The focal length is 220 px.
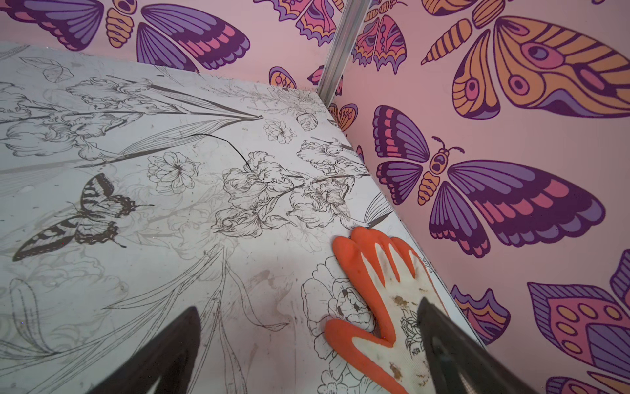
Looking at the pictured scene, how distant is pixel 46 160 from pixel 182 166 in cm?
11.6

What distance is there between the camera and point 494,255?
0.939 feet

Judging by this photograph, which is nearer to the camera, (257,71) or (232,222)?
(232,222)

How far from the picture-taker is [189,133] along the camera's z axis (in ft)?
1.005

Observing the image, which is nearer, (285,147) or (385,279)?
(385,279)

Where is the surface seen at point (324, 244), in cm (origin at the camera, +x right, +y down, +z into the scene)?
(1.9, 5.8, 26.3)

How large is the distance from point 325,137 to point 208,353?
1.138 ft

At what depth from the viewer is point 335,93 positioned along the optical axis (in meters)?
0.568

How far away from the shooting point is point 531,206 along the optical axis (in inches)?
9.94

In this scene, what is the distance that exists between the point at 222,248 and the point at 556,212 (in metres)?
0.349

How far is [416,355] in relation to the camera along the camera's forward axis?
0.647 feet

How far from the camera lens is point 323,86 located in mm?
560

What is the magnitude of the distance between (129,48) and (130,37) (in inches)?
0.69

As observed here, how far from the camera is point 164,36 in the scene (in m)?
0.394

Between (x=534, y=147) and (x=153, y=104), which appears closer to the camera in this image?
(x=534, y=147)

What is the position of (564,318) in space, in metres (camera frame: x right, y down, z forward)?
(0.271, 0.126, 0.236)

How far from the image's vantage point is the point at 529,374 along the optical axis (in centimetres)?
26.4

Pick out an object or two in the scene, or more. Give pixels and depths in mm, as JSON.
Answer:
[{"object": "orange-and-white glove", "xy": [385, 307], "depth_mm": 215}]
